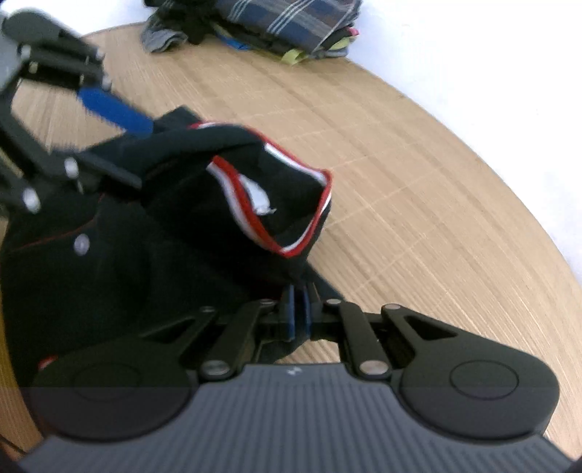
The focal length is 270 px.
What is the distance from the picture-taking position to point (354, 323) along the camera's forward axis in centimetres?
8.5

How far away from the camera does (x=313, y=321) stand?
0.099 metres

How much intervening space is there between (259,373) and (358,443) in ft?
0.093

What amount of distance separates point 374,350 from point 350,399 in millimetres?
21

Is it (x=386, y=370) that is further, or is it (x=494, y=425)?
(x=386, y=370)

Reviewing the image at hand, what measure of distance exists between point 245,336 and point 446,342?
58 mm

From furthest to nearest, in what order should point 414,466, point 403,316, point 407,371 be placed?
point 403,316
point 407,371
point 414,466

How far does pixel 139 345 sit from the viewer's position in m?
0.062

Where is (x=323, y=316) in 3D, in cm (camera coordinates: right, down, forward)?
(1.1, 2.6, 10.2)

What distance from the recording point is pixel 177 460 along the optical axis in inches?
1.24

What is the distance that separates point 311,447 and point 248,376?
0.079 ft

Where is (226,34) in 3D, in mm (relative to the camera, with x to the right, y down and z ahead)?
(-153, -480, 463)

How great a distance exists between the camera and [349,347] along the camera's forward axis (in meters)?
0.070

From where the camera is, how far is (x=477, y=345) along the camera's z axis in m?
0.060

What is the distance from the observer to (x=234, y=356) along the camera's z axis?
2.52 inches

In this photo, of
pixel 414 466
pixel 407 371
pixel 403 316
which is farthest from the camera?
pixel 403 316

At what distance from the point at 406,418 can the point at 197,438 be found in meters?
0.039

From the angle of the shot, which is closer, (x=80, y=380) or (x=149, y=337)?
(x=80, y=380)

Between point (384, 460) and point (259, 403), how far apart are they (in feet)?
0.087

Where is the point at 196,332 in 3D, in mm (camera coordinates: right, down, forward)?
(-29, 25, 75)

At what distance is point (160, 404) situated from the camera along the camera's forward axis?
4.4cm

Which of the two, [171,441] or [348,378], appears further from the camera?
[348,378]

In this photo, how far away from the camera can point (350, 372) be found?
0.191 ft
